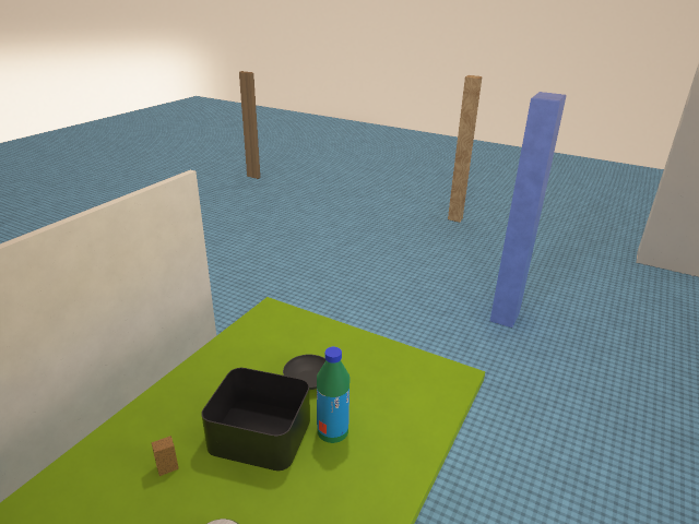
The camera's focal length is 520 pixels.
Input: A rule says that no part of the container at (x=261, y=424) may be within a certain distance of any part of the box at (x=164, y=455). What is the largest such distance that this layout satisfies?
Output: 5.7 cm
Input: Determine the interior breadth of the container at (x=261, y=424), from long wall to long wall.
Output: 14.7 cm
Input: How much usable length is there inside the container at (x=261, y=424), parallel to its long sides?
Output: 16.7 cm
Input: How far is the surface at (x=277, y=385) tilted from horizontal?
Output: 90 deg
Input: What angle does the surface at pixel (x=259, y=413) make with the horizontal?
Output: 0 deg
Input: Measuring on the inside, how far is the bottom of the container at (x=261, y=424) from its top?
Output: 8.7 cm
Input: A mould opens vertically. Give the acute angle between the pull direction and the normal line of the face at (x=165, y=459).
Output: 90 deg
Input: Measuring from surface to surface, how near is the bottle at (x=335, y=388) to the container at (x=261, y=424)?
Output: 1.9 cm
